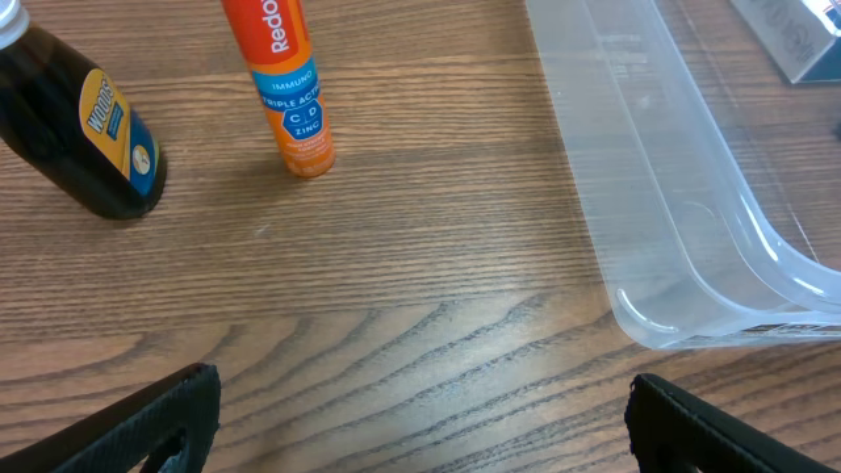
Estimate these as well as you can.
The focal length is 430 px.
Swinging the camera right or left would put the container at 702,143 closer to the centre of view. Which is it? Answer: right
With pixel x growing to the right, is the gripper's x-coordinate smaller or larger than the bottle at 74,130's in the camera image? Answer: larger
